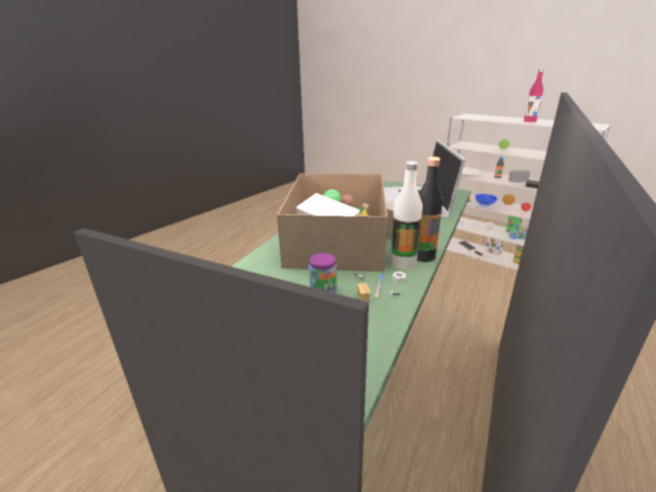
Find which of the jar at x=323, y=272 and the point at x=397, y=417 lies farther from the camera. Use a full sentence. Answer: Depth comparison of the jar at x=323, y=272 and the point at x=397, y=417: the farther is the point at x=397, y=417.
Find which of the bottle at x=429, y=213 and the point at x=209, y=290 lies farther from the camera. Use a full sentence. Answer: Depth comparison of the bottle at x=429, y=213 and the point at x=209, y=290: the farther is the bottle at x=429, y=213.
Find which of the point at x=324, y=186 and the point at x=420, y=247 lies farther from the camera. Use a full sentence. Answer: Depth comparison of the point at x=324, y=186 and the point at x=420, y=247: the farther is the point at x=324, y=186.
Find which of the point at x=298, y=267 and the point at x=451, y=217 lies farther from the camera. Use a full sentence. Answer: Depth comparison of the point at x=298, y=267 and the point at x=451, y=217: the farther is the point at x=451, y=217.
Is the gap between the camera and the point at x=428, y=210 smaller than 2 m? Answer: yes
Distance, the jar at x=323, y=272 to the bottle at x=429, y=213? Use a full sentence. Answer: The real-world distance between the jar at x=323, y=272 and the bottle at x=429, y=213 is approximately 0.357 m.
